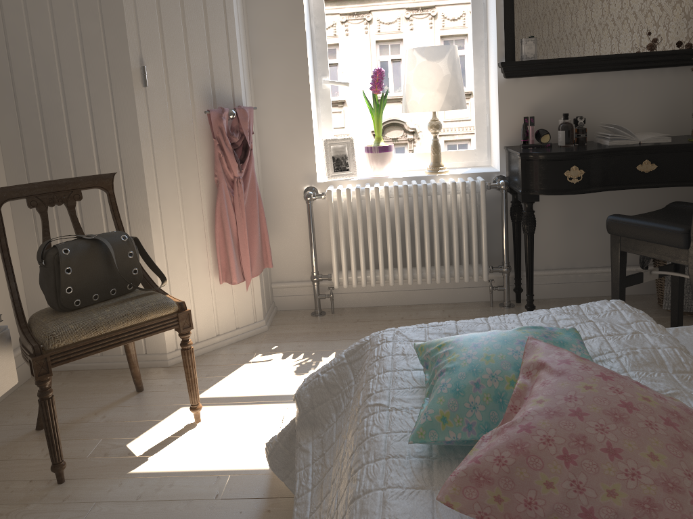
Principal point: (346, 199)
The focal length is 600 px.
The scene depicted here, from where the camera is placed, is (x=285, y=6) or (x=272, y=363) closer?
(x=272, y=363)

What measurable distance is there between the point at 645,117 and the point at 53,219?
2.84 meters

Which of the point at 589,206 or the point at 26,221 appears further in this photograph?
the point at 589,206

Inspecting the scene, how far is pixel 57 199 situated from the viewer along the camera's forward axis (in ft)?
7.36

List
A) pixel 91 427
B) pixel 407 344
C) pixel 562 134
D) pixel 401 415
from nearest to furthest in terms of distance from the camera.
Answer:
1. pixel 401 415
2. pixel 407 344
3. pixel 91 427
4. pixel 562 134

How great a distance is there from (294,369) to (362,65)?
167 centimetres

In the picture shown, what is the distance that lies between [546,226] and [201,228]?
1749 mm

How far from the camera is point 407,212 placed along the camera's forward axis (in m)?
2.98

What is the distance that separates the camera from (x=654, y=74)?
9.69 ft

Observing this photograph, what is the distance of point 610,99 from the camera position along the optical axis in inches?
118

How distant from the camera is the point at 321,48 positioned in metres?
3.26

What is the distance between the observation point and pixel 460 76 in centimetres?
303

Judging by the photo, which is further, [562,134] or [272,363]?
[562,134]

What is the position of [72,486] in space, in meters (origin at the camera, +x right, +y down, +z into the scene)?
(-0.85, 0.88, 1.84)

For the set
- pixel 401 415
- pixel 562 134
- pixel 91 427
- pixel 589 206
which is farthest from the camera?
pixel 589 206

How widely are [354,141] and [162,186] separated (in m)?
1.07

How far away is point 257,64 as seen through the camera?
3.06m

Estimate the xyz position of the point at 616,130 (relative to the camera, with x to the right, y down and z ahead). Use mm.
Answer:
(1266, -322, 2796)

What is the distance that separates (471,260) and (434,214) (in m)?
0.34

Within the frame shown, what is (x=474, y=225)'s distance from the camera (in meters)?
2.97

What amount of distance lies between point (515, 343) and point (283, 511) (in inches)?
36.8

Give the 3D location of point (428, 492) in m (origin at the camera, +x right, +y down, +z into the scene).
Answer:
(0.13, 0.46, 0.93)

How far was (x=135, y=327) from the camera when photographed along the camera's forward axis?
6.54 ft
